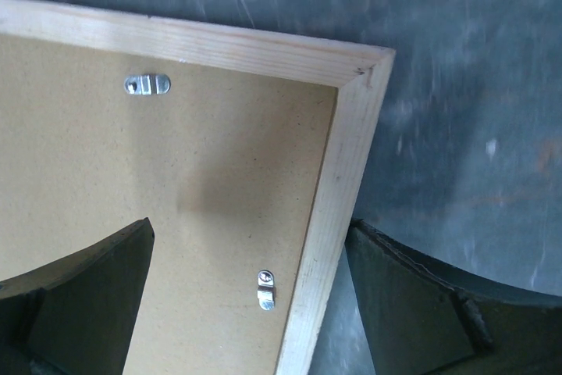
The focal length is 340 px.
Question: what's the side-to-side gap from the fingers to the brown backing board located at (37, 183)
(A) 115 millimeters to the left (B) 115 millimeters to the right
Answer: A

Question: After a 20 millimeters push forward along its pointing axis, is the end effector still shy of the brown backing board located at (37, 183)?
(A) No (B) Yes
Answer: B

